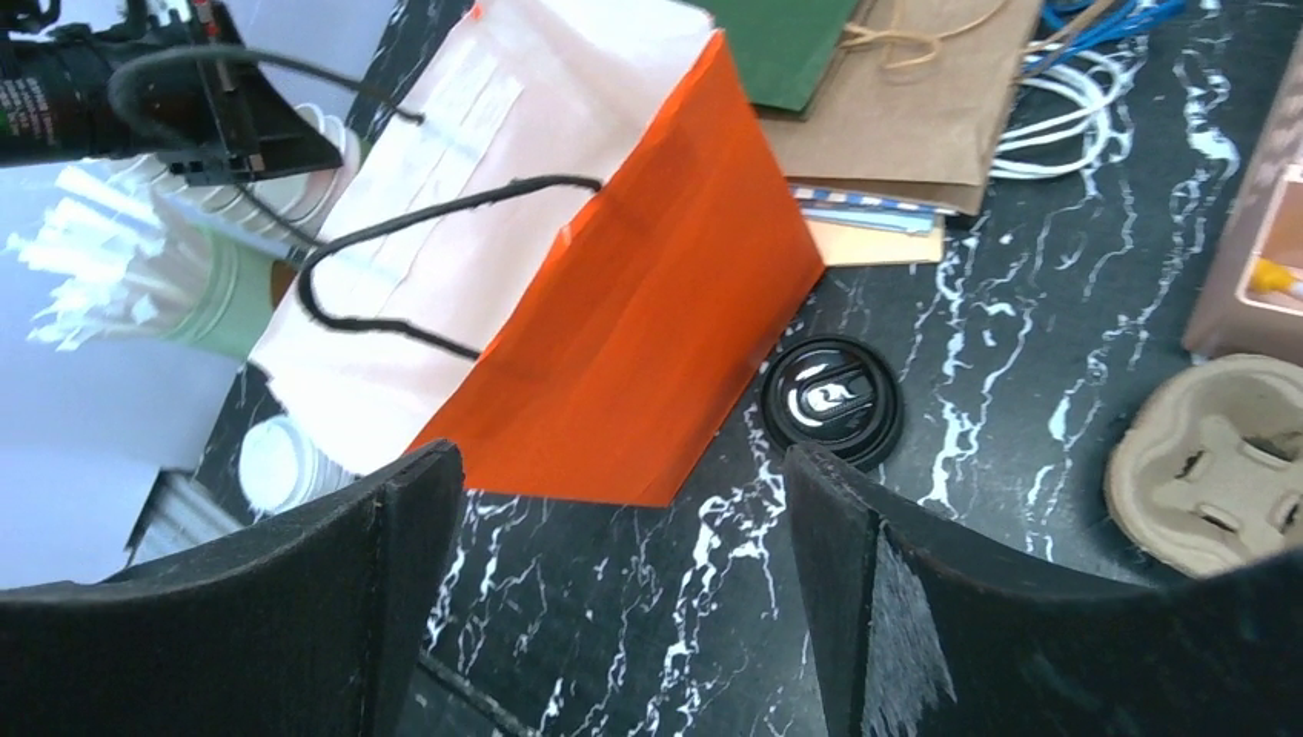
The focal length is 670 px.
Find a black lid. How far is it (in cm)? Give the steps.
Position in the image: (830, 395)
Edges: (764, 380), (902, 416)
Size in the image = √((902 − 764)² + (416 − 380)²) = 143 px
Real size ≈ 8.7 cm
Depth = focal length × real size / size in the image = 670 × 8.7 / 143 = 40.8 cm
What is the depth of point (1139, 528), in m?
0.313
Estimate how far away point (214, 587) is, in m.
0.067
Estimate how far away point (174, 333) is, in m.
0.525
